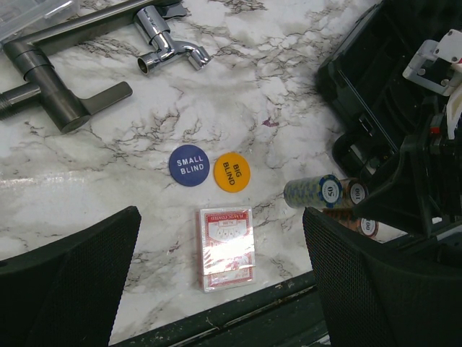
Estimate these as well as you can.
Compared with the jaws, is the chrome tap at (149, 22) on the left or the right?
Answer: Left.
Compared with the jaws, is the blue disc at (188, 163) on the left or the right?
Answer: Left.
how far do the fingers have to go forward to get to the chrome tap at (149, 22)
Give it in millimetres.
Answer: Around 235 millimetres to go.
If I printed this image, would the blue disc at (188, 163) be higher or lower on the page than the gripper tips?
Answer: The blue disc at (188, 163) is higher in the image.
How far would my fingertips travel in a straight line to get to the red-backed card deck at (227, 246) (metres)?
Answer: Looks like 0.177 metres.
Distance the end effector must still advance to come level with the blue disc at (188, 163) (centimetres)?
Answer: Roughly 13.8 centimetres.
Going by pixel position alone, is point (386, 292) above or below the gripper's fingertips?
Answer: Point (386, 292) appears below the gripper's fingertips in the image.
